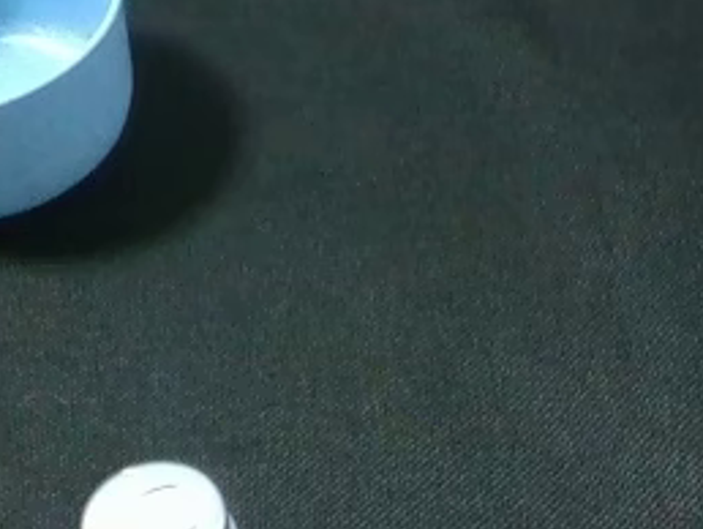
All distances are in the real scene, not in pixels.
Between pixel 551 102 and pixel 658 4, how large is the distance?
0.06 m

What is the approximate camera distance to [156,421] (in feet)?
1.54

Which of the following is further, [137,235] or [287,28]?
[287,28]

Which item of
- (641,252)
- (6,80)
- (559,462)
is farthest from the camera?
(6,80)

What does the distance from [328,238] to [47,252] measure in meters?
0.09

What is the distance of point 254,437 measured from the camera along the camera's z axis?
466mm

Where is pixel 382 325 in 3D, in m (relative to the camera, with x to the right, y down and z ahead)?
(0.009, 0.018, 0.492)

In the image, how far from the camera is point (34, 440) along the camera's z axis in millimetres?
468

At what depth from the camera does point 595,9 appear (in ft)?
1.93

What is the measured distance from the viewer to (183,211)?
527 mm

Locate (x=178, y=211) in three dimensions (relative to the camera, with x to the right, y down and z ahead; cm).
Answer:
(-5.5, -1.7, 52.7)

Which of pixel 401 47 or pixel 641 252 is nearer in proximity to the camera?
pixel 641 252

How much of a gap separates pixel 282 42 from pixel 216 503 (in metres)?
0.27

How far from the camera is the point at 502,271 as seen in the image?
505mm

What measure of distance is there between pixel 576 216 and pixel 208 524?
21.5cm

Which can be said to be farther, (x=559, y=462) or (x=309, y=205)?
(x=309, y=205)

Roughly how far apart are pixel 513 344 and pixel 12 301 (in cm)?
15.2

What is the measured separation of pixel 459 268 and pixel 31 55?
0.17 meters

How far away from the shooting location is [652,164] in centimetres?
53.4

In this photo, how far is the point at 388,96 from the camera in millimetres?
560

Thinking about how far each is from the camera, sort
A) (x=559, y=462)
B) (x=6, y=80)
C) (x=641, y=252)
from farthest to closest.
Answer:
(x=6, y=80) → (x=641, y=252) → (x=559, y=462)

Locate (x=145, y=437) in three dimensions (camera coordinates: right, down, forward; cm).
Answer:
(-5.8, 4.9, 46.7)

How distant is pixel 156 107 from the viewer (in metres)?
0.56
